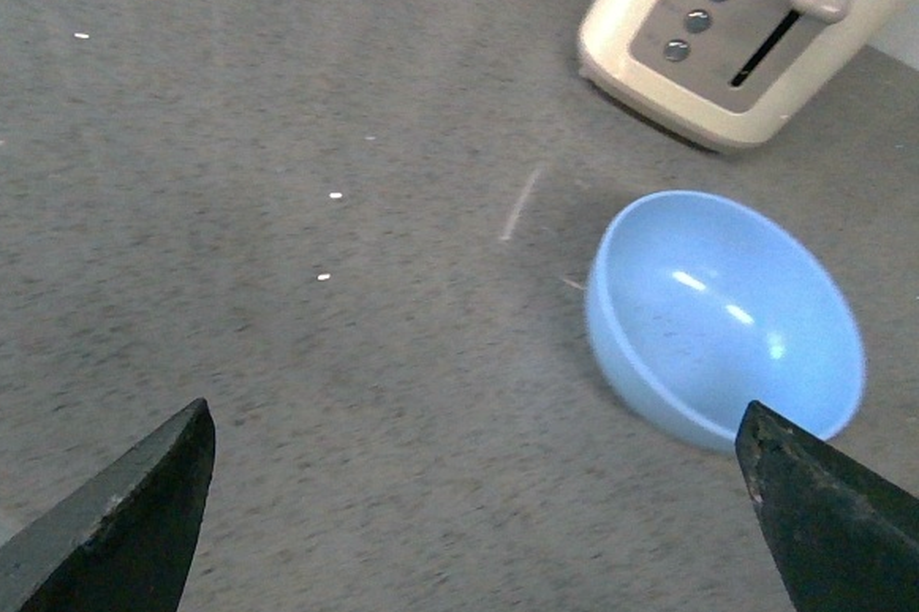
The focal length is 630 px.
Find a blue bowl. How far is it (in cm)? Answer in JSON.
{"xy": [714, 312], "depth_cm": 34.9}
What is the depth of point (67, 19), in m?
0.378
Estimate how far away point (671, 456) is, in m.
0.306
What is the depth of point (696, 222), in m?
0.337
